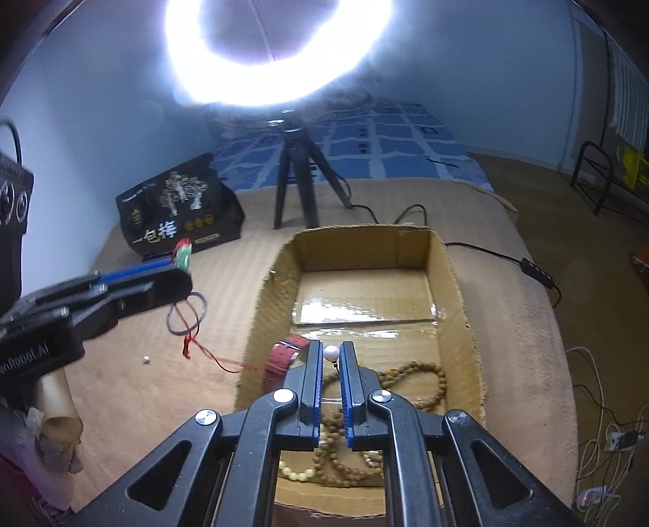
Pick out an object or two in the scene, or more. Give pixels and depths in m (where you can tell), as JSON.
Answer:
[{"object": "white pearl earring", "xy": [331, 354]}, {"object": "red strap", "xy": [283, 357], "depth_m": 0.188}, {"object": "box", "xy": [450, 284], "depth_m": 0.213}, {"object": "small pearl", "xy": [145, 359], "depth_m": 0.268}]

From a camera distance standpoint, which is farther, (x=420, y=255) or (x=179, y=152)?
(x=179, y=152)

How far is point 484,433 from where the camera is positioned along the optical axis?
0.182ft

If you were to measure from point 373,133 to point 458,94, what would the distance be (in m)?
0.955

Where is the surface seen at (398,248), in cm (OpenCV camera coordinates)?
(8.3, -3.9, 28.0)

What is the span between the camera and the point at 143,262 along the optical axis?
414mm

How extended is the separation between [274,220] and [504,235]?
15.03 inches

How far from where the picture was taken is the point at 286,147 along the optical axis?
0.281 metres

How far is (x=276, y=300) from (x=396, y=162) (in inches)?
18.34

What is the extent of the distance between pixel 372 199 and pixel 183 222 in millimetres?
330

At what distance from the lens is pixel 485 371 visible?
202 mm

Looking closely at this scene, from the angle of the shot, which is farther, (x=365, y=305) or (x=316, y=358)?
(x=365, y=305)

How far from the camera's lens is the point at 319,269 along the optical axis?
314 mm

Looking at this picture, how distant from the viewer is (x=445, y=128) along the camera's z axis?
725 mm

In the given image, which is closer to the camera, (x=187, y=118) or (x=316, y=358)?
(x=316, y=358)

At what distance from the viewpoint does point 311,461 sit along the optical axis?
6.81 inches

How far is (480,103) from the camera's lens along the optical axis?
1014 mm

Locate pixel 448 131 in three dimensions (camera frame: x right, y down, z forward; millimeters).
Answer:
(433, -535, 695)
